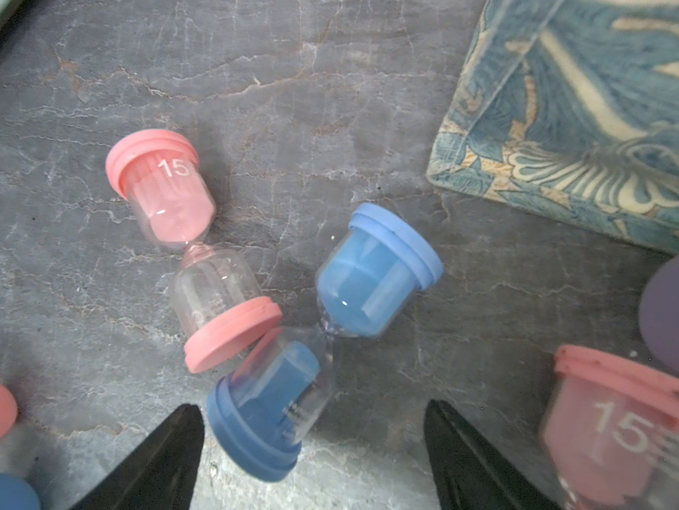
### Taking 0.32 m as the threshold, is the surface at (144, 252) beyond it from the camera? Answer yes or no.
No

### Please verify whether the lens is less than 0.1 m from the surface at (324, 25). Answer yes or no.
No

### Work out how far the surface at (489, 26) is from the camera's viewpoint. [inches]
3.4 in from the camera.

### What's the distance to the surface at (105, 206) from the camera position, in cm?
That's 16.5 cm.

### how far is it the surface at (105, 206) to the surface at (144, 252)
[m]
Roughly 0.042 m.

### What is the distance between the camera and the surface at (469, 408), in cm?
Maybe 13.2 cm.

